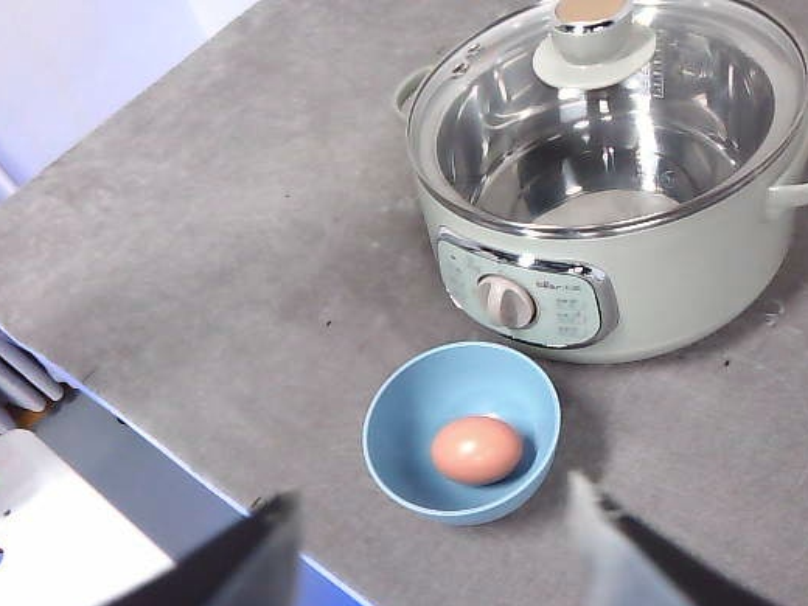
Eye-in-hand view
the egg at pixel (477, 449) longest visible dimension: 5.8 cm
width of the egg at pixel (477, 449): 4.1 cm
